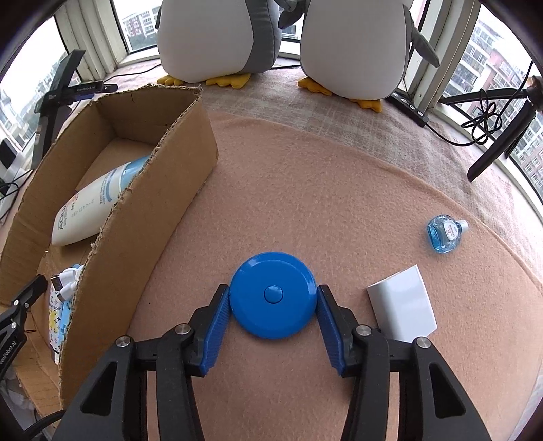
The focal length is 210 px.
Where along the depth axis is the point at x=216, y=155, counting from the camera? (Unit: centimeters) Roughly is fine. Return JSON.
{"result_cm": 15}
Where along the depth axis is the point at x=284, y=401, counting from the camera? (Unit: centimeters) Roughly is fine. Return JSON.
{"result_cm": 10}
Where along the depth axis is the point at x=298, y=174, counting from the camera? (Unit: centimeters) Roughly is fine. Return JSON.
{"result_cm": 15}
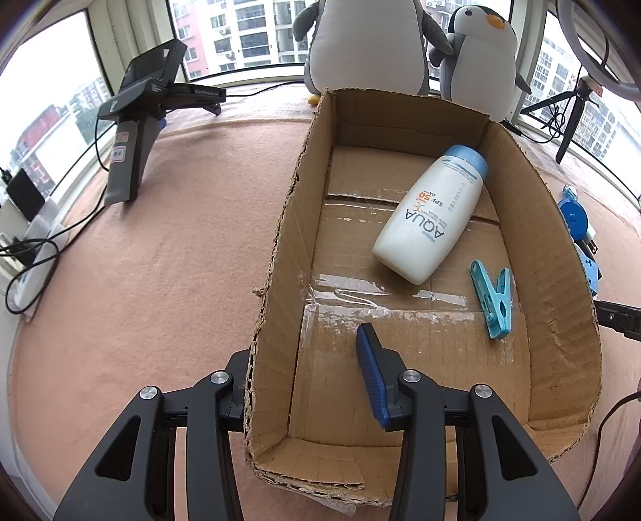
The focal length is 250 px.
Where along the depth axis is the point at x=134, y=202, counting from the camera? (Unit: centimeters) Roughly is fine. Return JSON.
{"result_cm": 21}
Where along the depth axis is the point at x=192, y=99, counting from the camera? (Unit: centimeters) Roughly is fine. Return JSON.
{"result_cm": 21}
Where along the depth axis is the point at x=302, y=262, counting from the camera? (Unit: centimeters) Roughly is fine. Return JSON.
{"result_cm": 13}
